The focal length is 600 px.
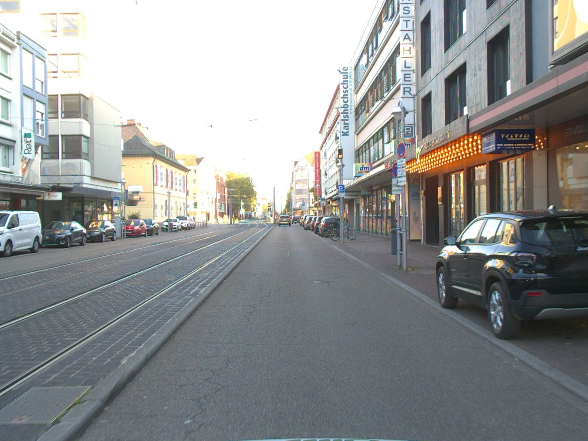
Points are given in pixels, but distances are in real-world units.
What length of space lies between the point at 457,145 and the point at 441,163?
7.22 metres

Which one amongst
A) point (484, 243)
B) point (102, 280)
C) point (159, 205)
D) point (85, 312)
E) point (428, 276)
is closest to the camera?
point (484, 243)

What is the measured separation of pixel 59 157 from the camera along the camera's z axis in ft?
164

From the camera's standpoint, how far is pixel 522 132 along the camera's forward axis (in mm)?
14376

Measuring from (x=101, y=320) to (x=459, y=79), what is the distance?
18.2 meters

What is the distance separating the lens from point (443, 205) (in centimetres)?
2557

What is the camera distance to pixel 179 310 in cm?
917

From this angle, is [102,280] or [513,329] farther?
[102,280]

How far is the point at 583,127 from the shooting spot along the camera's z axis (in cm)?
1339

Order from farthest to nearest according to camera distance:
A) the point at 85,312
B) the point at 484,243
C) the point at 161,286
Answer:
the point at 161,286, the point at 85,312, the point at 484,243

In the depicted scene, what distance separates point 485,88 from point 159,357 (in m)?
15.8

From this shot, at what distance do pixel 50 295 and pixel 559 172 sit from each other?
12183mm

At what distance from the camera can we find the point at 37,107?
40.1 m

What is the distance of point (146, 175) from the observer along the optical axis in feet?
246

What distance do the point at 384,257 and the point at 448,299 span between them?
11516mm

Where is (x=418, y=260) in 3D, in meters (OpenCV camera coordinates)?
(4.12, 1.25, 19.78)

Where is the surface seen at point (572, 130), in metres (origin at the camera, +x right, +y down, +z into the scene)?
(6.47, -1.98, 13.83)

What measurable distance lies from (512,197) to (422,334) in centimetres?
1172

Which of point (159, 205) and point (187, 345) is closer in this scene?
point (187, 345)

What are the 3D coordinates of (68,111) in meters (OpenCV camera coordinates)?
(-20.70, -9.56, 55.37)

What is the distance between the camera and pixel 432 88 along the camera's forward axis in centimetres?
2587

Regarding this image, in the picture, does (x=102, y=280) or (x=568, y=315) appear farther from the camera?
(x=102, y=280)

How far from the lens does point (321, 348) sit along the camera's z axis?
22.9 ft
